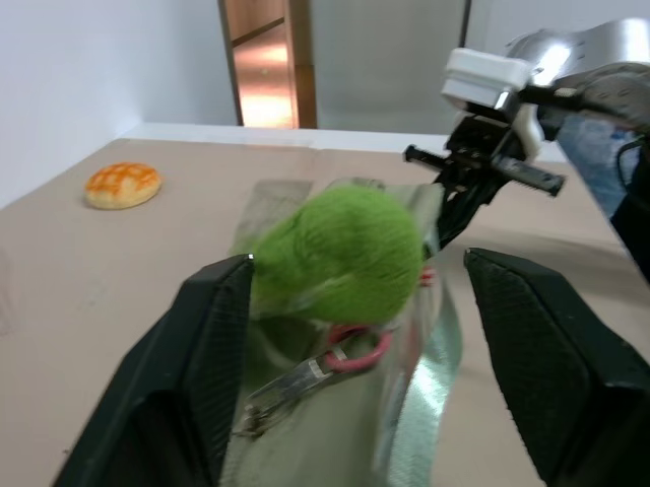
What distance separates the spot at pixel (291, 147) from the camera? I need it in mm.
668 millimetres
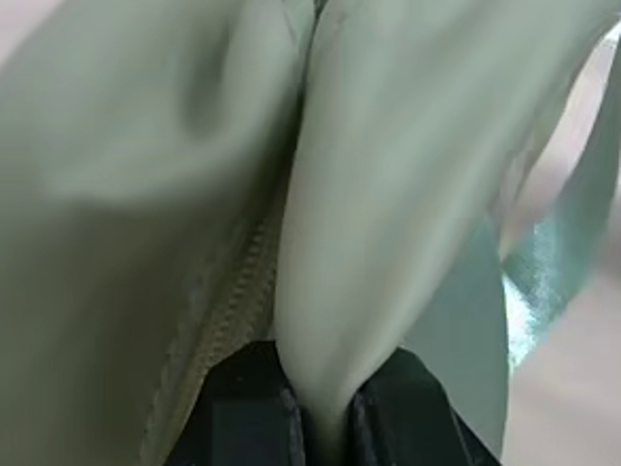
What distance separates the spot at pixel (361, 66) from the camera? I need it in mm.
92 millimetres
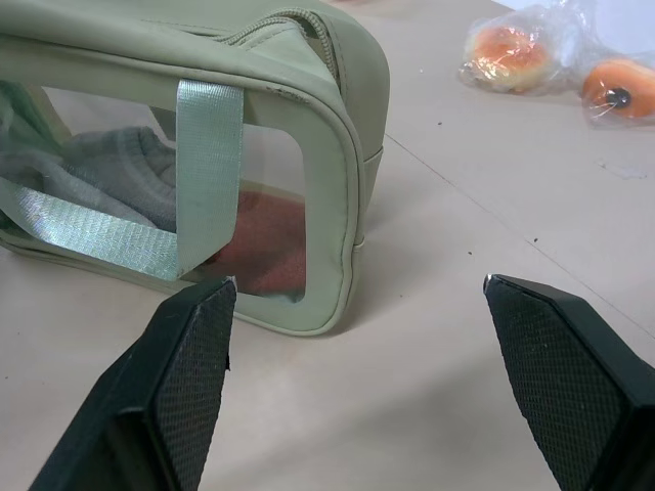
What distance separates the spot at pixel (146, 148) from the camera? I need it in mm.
274 millimetres
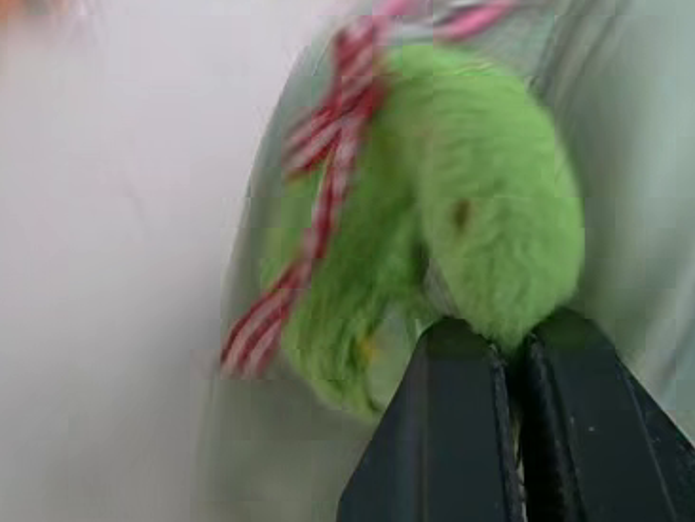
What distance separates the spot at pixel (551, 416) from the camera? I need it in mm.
69 millimetres
